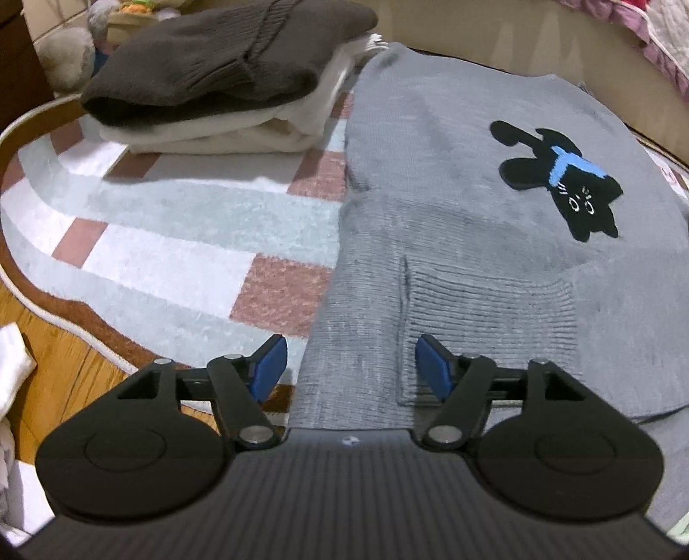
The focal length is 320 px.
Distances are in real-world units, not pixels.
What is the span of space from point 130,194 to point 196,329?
7.49 inches

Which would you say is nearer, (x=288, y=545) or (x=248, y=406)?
(x=288, y=545)

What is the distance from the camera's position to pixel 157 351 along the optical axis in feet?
0.629

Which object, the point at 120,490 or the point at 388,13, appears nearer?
the point at 120,490

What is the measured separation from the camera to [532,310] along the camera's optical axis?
19.5 centimetres

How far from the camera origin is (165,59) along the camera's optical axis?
0.213 m

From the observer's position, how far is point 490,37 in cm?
41.6

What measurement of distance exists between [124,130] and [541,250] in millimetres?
412

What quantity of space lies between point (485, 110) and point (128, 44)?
17.49 inches

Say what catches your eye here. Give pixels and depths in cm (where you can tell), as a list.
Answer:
- rug (164, 241): 24.7 cm
- ribbed cuff (491, 309)

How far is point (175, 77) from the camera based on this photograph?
214 millimetres

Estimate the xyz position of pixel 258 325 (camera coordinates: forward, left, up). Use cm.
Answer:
(20.8, 6.0, -3.5)

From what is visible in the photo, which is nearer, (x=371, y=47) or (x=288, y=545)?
(x=288, y=545)

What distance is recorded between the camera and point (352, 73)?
39.3cm

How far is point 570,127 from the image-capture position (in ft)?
1.255

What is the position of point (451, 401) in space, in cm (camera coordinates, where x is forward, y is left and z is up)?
(7.5, -2.7, -3.3)

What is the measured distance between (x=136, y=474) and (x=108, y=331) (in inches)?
8.29

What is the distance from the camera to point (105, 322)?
0.653 ft
